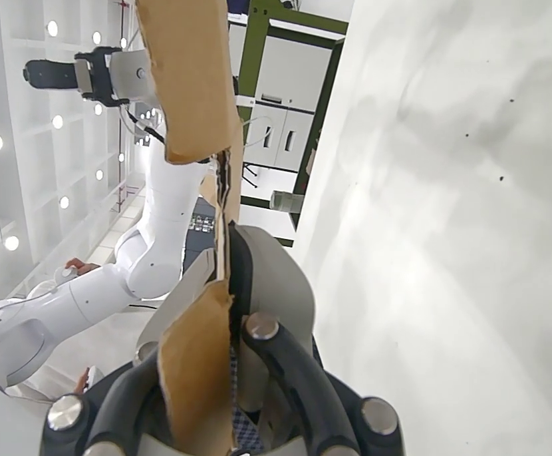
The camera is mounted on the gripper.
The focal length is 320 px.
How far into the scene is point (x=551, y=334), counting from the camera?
roughly 0.172 m
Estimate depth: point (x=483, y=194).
roughly 0.237 m
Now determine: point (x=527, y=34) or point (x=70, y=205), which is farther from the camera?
point (x=70, y=205)
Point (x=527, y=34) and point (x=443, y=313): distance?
roughly 0.199 m
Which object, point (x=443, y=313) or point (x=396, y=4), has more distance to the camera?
point (x=396, y=4)
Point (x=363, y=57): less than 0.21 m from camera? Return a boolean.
false
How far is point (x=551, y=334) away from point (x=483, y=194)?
roughly 0.103 m
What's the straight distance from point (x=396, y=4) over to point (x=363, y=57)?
roughly 0.083 m
